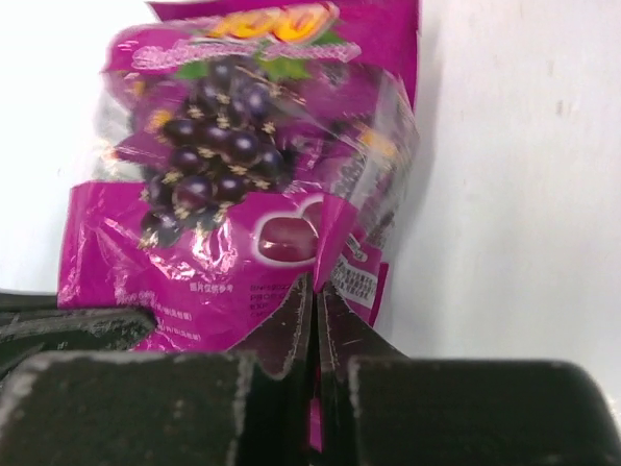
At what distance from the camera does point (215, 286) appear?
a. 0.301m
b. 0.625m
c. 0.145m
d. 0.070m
c.
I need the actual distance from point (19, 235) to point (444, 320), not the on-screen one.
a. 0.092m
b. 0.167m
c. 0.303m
c.
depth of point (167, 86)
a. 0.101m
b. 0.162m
b.
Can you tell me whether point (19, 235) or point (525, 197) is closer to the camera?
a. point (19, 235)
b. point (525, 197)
b.
